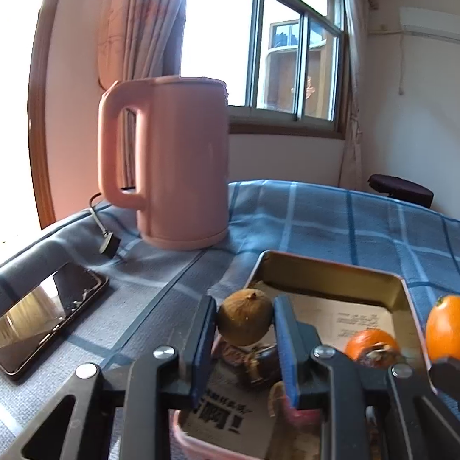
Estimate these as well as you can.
Is this statement false or true: the pink jug is smaller than the small brown fruit at 245,313 in real life? False.
Would a sleeve tailored to the pink jug be too loose on the small brown fruit at 245,313? Yes.
Were both items moved onto the same ray from the camera without changing their distances, which would be the occluded one, the pink jug or the small brown fruit at 245,313? The pink jug.
